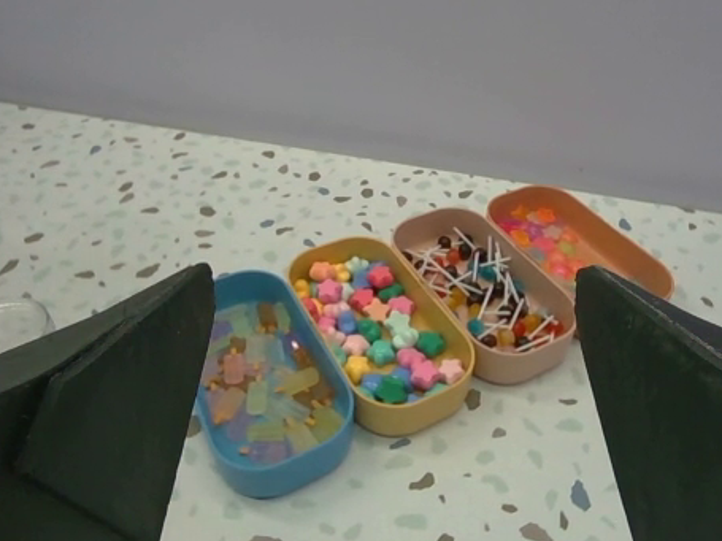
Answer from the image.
how much do we shift the wrist sideways to center the fingers on the yellow tray at [387, 419]

My estimate is 0.006 m left.

tcp to the yellow tray at [387, 419] along the approach axis, how far

About 0.086 m, forward only.

